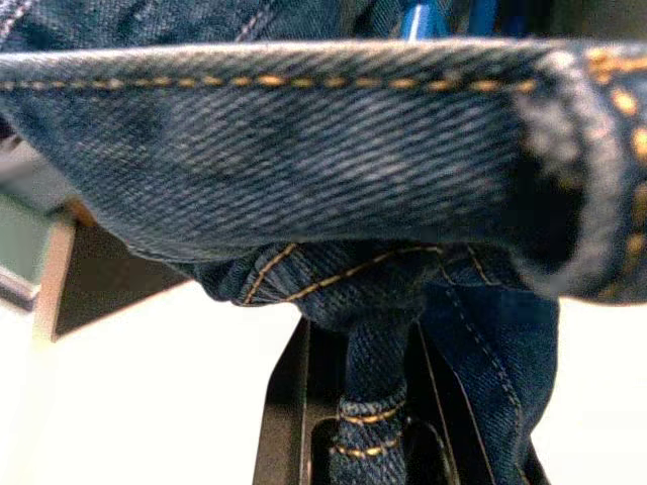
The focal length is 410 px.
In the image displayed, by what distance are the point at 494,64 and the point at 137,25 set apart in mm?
57

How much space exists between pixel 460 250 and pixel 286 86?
3.4 centimetres

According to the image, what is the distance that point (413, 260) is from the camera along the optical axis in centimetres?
6.1

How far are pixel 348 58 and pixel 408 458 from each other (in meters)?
0.058

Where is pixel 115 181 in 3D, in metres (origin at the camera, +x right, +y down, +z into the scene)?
(-0.031, -0.009, 0.061)

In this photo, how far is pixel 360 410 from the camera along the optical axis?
0.062 metres

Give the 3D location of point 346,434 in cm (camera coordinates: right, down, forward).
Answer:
(0.3, 2.9, 6.1)

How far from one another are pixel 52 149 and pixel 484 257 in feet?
0.221

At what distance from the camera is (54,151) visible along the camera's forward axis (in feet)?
0.202

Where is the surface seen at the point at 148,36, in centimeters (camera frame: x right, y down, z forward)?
(-3.0, -3.4, 6.8)

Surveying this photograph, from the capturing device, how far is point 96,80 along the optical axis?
55 millimetres

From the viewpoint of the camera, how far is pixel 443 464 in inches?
2.40

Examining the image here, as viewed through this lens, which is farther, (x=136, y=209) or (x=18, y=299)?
(x=18, y=299)

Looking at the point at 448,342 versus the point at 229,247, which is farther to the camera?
the point at 448,342

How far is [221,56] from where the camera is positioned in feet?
0.171

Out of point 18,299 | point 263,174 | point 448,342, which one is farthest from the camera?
point 18,299

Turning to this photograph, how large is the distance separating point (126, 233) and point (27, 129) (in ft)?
0.066

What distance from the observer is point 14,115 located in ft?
0.196

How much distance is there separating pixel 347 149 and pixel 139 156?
0.030 meters

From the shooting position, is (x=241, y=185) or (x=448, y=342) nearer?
(x=241, y=185)

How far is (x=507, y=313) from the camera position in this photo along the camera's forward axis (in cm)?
11.3

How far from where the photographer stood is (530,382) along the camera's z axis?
110 mm

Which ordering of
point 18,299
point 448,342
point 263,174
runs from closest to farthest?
point 263,174
point 448,342
point 18,299
